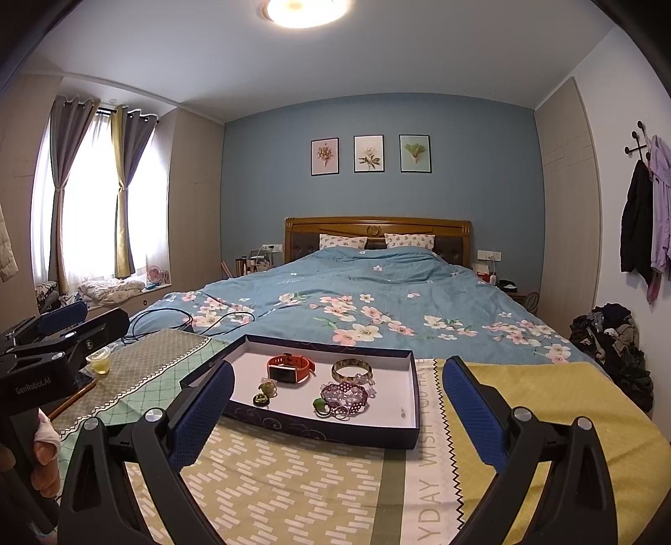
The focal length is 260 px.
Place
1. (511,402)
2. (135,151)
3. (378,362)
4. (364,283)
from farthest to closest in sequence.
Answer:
(135,151)
(364,283)
(378,362)
(511,402)

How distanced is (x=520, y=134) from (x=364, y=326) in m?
2.706

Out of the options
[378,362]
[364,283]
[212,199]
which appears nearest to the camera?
[378,362]

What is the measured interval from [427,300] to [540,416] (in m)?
0.957

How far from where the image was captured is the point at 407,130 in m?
2.135

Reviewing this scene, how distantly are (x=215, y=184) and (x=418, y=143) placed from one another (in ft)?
7.734

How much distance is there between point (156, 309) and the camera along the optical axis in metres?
0.930

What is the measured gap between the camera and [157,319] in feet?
2.676

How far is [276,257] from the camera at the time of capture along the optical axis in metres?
2.767

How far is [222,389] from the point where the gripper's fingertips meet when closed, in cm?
6.0

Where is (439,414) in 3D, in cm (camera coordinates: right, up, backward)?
(13.1, -15.8, -28.2)

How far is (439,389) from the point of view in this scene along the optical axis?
0.338 m

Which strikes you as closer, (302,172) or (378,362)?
(378,362)

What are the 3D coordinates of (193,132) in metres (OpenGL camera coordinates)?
(-1.622, 1.787, -2.169)

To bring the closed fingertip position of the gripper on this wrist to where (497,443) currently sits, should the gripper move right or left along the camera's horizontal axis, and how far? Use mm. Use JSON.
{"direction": "right", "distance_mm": 49}

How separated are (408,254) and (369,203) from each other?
72.7cm

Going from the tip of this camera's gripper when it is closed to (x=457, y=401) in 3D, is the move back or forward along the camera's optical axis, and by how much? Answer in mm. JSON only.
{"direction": "back", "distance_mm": 37}

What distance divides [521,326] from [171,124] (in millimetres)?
3293

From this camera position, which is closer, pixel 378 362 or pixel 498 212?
pixel 378 362

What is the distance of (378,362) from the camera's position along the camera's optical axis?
1.338 feet

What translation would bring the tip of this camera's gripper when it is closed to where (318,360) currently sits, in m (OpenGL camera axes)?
(-0.032, -0.082, -0.298)

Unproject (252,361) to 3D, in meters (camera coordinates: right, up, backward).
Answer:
(-0.146, -0.123, -0.418)

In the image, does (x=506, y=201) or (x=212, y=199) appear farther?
(x=212, y=199)

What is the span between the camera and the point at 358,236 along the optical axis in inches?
94.16

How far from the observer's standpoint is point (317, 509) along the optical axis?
159 mm

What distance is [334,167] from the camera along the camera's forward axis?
7.926 feet

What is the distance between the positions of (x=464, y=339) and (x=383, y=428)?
584mm
